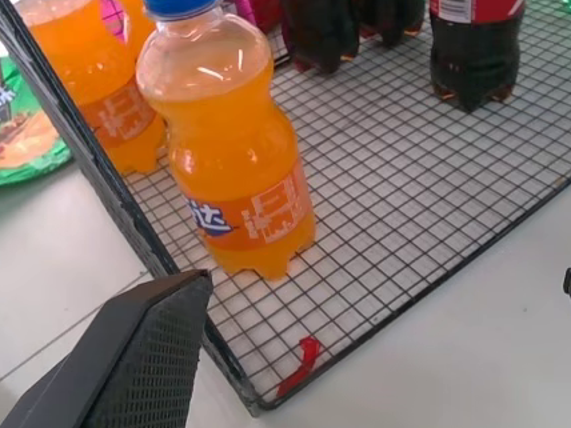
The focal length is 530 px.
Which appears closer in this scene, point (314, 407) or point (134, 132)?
point (314, 407)

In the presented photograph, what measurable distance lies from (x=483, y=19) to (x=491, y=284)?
0.541 feet

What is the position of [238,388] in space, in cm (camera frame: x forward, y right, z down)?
(24.0, -2.2, 8.1)

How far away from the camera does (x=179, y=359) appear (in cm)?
8.8

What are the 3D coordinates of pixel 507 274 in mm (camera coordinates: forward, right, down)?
(257, 113, 31)

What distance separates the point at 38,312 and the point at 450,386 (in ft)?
0.773

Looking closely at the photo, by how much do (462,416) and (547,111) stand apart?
0.758 ft

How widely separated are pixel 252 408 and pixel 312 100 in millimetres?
253

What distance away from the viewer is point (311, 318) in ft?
0.878

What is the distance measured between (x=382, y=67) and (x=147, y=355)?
1.285ft

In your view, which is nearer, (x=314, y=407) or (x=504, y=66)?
(x=314, y=407)

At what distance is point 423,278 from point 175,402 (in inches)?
7.98

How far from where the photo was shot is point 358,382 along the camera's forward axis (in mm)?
235

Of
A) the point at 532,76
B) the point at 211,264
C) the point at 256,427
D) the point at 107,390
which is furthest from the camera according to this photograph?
the point at 532,76

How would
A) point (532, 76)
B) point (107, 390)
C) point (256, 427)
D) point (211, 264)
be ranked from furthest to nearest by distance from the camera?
1. point (532, 76)
2. point (211, 264)
3. point (256, 427)
4. point (107, 390)

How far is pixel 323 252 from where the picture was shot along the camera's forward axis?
0.983ft

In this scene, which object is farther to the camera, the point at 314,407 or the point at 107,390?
the point at 314,407

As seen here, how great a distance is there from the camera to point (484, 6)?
306mm

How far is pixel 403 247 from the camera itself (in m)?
0.287

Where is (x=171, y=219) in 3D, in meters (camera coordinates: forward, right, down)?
(0.349, -0.073, 0.004)

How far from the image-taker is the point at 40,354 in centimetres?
29.4

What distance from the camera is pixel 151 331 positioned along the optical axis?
0.077 m

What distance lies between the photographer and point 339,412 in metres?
0.227
